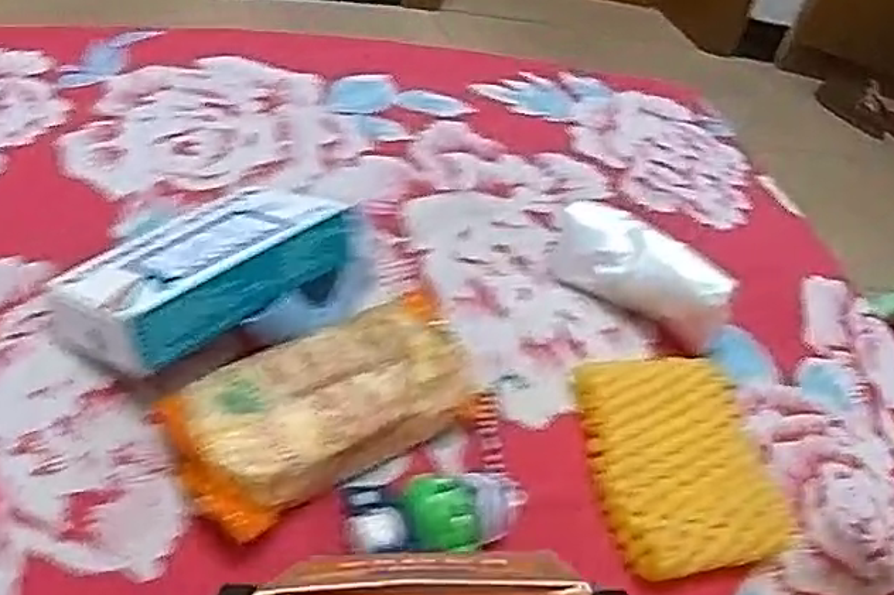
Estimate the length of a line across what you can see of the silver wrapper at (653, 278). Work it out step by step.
True span: about 7.3 cm
Edge pixels: (558, 227), (726, 318)
Apparent span = sqrt((726 - 558)^2 + (318 - 227)^2) = 191 px
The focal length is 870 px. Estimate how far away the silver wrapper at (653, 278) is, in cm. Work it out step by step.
Depth = focal length * true span / apparent span = 870 * 7.3 / 191 = 33.3 cm
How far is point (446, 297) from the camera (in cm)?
31.1
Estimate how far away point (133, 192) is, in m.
0.31
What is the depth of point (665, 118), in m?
0.48
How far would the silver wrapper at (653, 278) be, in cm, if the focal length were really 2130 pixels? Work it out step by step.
Depth = focal length * true span / apparent span = 2130 * 7.3 / 191 = 81.4 cm
